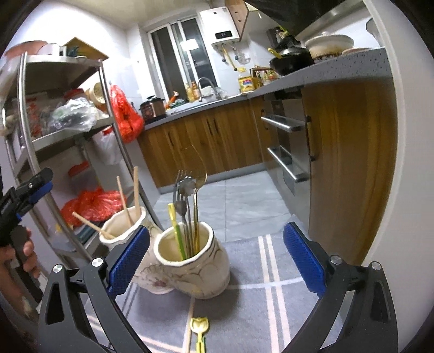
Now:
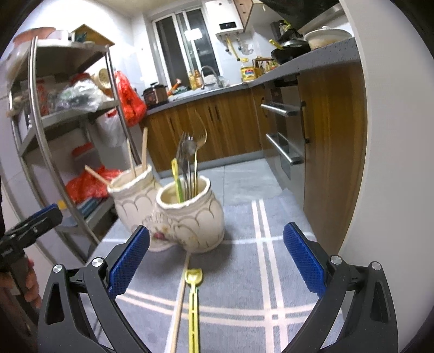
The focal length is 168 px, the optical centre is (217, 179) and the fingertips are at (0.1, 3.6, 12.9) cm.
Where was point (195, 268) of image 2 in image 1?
[201, 316]
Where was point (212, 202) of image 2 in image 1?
[216, 254]
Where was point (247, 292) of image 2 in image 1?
[255, 341]
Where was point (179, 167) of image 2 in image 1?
[177, 213]
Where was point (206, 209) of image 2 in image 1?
[210, 263]
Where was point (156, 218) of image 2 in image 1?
[155, 269]
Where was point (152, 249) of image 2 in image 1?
[154, 292]
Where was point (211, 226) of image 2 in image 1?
[216, 276]
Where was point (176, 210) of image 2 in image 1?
[177, 267]
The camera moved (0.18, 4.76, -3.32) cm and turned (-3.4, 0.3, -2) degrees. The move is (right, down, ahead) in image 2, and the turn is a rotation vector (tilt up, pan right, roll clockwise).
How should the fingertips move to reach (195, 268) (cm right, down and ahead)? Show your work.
Same point in image 1: (201, 316)
Lens distortion: too large to triangulate
Depth ≈ 21.9 cm
Right of the camera ≈ -3.2 cm
Down from the camera ≈ 12.9 cm
From the fingertips = (right, down, depth) − fingertips = (-3.2, 12.9, 21.9) − (0.1, 3.6, 12.9) = (-3.3, 9.3, 9.0) cm
Between the fingers? no
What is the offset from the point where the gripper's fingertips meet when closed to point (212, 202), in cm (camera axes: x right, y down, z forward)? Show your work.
Same point in image 1: (216, 254)
Lens distortion: too large to triangulate
Depth ≈ 22.5 cm
Right of the camera = (x − centre x) × depth / focal length = (212 − 217) × 22.5 / 168 = -0.7 cm
Down from the camera = (y − centre y) × depth / focal length = (202 − 179) × 22.5 / 168 = 3.1 cm
From the fingertips = (right, down, depth) − fingertips = (-0.7, 3.1, 22.5) − (0.1, 3.6, 12.9) = (-0.8, -0.5, 9.6) cm
Between the fingers? no
